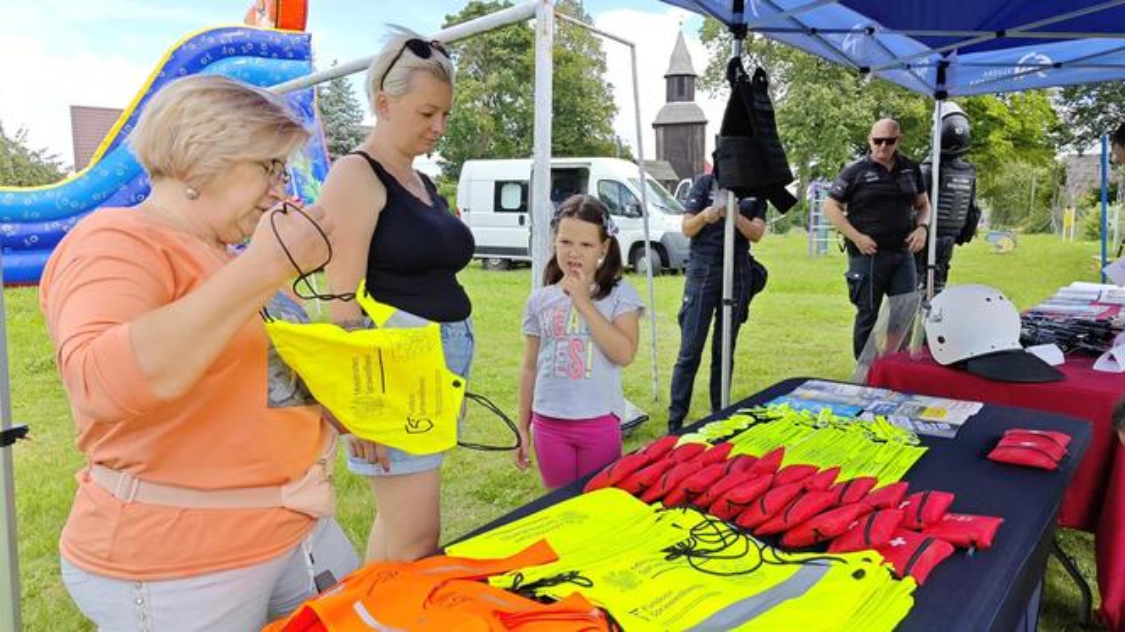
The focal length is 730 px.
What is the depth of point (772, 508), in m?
1.299
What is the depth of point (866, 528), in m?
1.214
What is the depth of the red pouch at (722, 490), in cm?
135.9
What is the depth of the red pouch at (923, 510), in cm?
133.6
